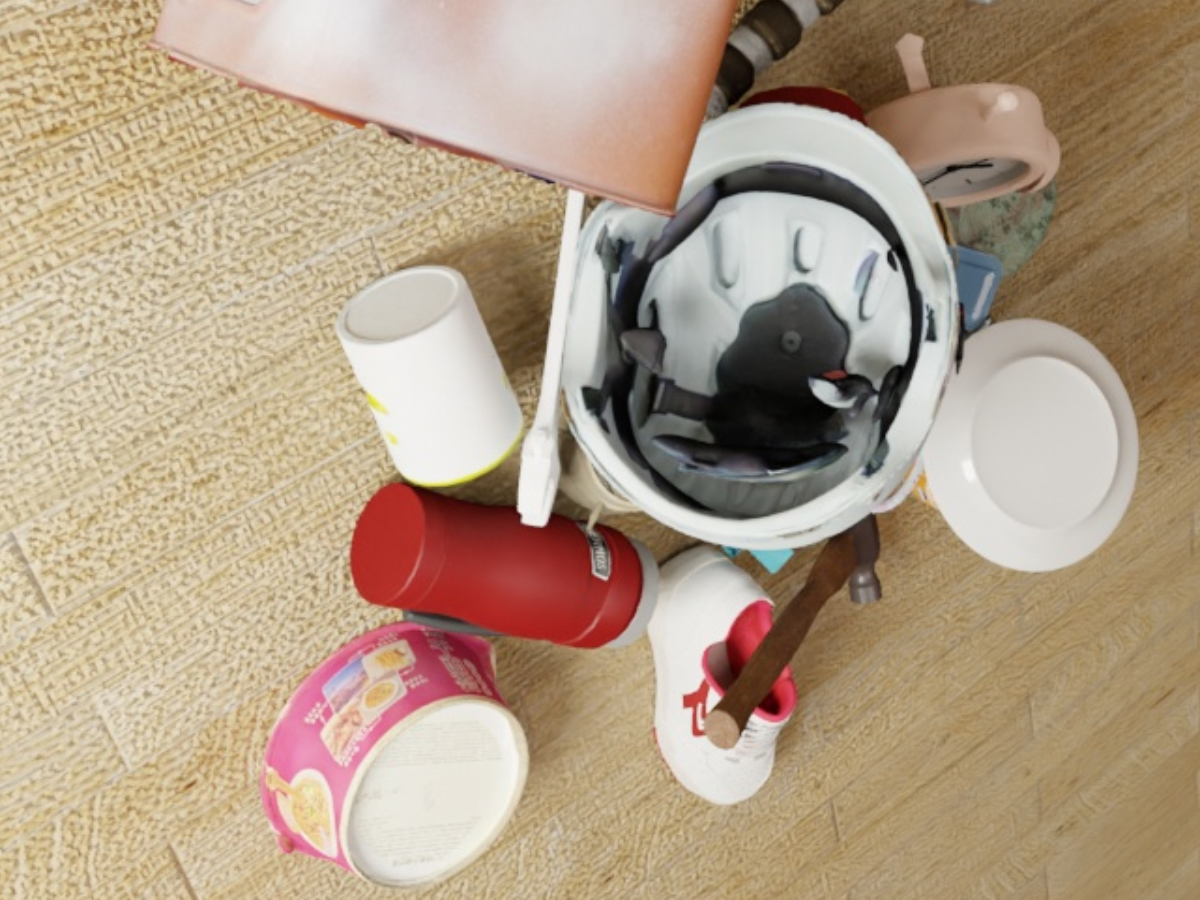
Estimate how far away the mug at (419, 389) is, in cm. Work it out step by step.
Edges: (386, 275), (475, 480)
Physical size parallel to the image plane ≈ 13.2 cm
Size in pixels = √((475 - 386)² + (480 - 275)²) = 223 px
Focal length ≈ 1720 px
Depth = focal length × physical size / size in pixels = 1720 × 13.2 / 223 = 101.8 cm
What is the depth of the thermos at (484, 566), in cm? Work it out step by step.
Edges: (351, 537), (654, 600)
Physical size parallel to the image plane ≈ 20.1 cm
Size in pixels = √((654 - 351)² + (600 - 537)²) = 309 px
Depth = focal length × physical size / size in pixels = 1720 × 20.1 / 309 = 111.9 cm
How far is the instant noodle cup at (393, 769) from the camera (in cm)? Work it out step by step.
Edges: (263, 754), (529, 753)
Physical size parallel to the image plane ≈ 17.3 cm
Size in pixels = √((529 - 263)² + (754 - 753)²) = 266 px
Depth = focal length × physical size / size in pixels = 1720 × 17.3 / 266 = 111.9 cm
